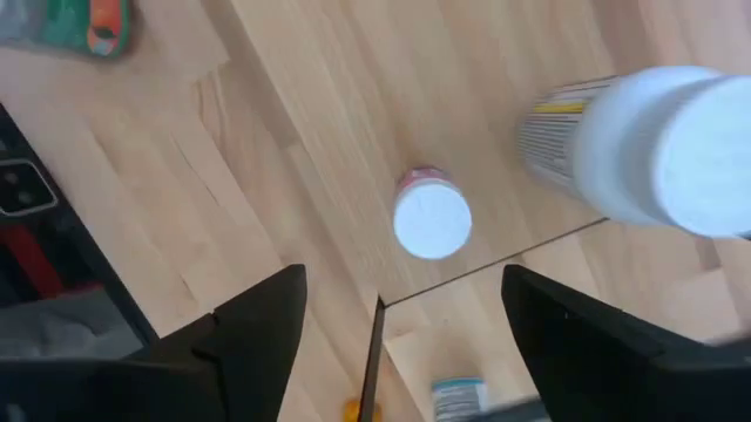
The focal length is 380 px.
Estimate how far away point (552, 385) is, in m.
0.083
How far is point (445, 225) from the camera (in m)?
0.187
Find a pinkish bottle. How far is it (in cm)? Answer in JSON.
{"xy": [432, 220], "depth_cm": 18.6}
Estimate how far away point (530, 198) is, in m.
0.258
